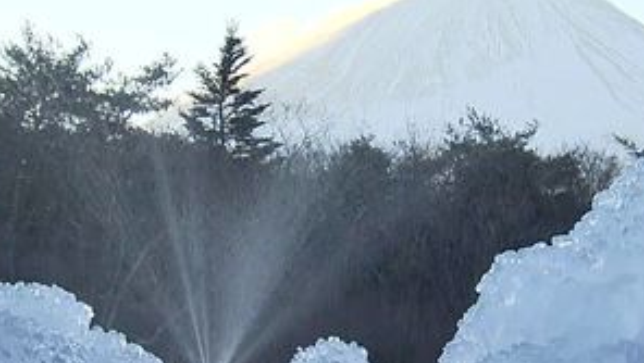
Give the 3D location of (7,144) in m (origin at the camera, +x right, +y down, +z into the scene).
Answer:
(-4.36, -0.51, 19.06)

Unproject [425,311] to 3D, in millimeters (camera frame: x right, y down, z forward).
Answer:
(1380, 1743, 18158)

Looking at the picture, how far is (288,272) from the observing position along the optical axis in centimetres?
1968

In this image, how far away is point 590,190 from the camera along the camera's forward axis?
2534 centimetres

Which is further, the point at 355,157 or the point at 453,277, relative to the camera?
the point at 355,157

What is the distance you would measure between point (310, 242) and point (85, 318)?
54.0 feet

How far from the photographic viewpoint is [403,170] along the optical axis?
2526cm

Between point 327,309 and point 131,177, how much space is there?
149 inches

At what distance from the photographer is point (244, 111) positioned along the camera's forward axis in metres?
32.5

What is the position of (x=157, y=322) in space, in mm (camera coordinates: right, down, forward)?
(-1952, 1682, 16274)

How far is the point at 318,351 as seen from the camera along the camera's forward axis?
5403 millimetres

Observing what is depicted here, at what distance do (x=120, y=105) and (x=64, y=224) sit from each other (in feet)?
32.7

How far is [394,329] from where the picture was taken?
55.8ft

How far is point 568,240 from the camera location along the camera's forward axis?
211cm

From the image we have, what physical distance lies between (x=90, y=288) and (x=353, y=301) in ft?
12.4

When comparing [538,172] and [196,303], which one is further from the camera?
[538,172]

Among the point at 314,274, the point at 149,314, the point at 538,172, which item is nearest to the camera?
the point at 149,314

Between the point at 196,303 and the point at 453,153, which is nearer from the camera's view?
the point at 196,303

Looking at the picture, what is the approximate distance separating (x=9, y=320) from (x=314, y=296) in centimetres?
1530

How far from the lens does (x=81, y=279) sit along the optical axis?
16772mm

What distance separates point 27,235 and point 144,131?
19.2 feet

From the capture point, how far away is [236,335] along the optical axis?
17985 millimetres

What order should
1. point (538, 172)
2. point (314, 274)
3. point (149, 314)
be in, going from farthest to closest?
point (538, 172)
point (314, 274)
point (149, 314)
